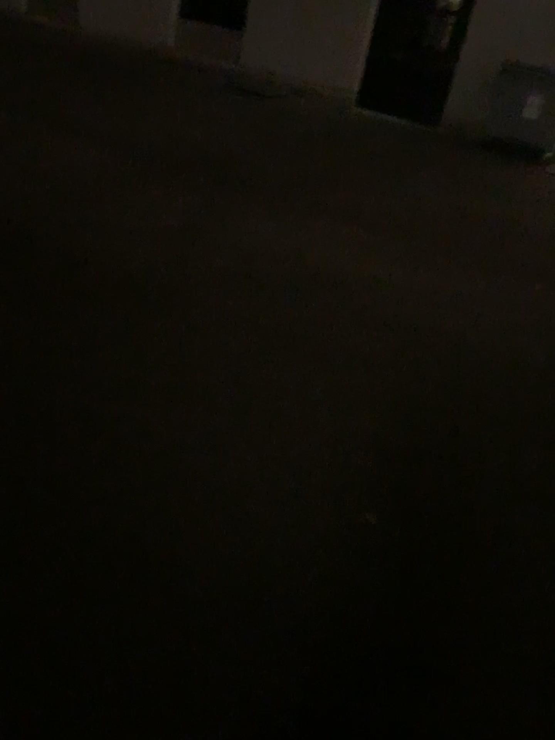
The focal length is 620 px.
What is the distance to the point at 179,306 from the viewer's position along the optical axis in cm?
341

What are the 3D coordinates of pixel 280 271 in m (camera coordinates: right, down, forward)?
(0.03, -0.60, 4.09)

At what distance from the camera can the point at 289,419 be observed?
2.59 meters

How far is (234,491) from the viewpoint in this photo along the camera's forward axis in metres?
2.14

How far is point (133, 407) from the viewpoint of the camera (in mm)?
2506

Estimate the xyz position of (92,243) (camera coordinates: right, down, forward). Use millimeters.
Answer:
(-1195, -774, 4016)

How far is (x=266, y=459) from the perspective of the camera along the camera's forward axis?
2326mm

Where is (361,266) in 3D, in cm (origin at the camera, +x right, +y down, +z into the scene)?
(60, -68, 441)

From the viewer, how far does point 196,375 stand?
2.80 meters

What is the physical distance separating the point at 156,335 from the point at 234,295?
0.72 m

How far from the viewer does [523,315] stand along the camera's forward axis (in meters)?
4.05

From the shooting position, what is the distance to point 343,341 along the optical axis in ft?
10.9

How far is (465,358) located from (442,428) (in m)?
0.77

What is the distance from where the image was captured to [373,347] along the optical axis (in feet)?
10.9
